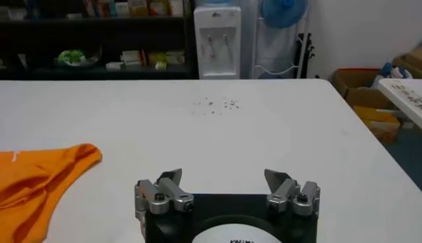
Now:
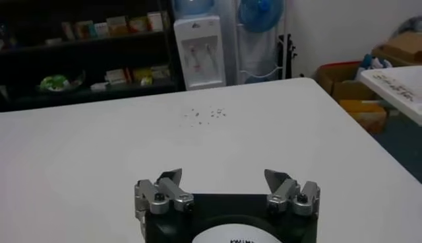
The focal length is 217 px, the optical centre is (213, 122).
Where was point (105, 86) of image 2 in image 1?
[119, 66]
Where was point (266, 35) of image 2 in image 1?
[285, 32]
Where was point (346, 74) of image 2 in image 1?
[363, 80]
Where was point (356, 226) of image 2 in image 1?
[354, 228]
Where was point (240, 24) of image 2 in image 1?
[260, 18]
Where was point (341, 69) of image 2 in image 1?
[359, 74]
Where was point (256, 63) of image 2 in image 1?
[272, 59]
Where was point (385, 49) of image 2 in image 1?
[407, 60]
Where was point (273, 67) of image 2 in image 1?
[289, 65]
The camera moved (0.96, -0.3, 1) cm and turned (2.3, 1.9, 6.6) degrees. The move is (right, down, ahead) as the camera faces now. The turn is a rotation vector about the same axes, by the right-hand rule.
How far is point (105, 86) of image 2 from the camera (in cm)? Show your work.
In image 1: (119, 66)
Lens distortion: small
With the camera's turn undone = (119, 66) rotated by (-2.3, -1.9, -6.6) degrees = (106, 86)
Parallax in x = 106 - 105 = 1 px, too small to triangulate
Estimated depth ≈ 172.8 cm
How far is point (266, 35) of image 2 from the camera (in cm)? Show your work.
In image 1: (285, 32)
Lens distortion: small
With the camera's turn undone = (285, 32) rotated by (-2.3, -1.9, -6.6) degrees = (266, 36)
Parallax in y = 36 - 35 = 1 px, too small to triangulate
Estimated depth ≈ 176.8 cm
